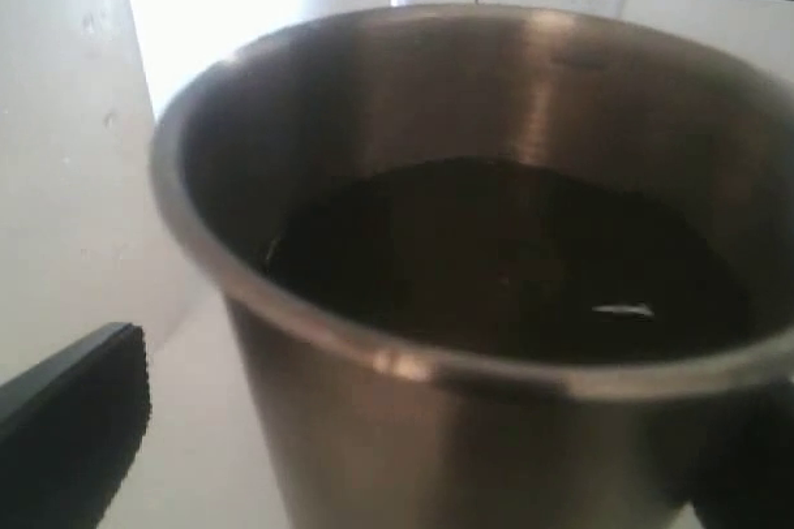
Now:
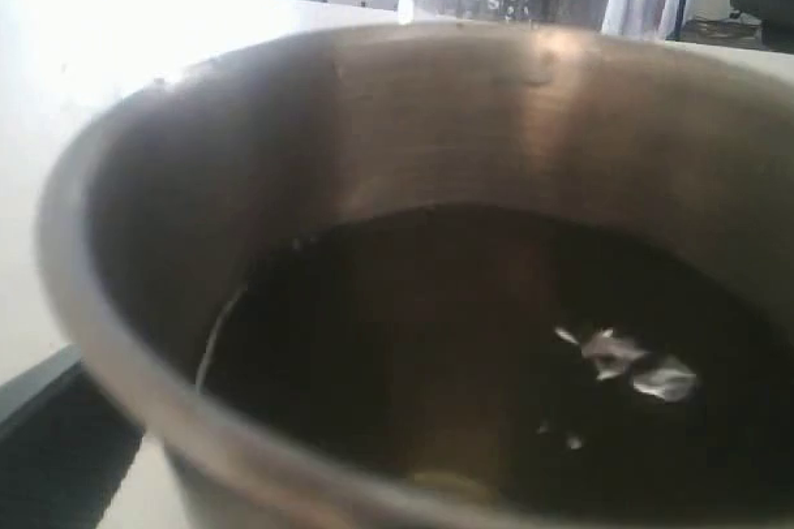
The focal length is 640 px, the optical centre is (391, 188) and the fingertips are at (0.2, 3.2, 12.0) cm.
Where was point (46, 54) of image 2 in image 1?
[72, 12]
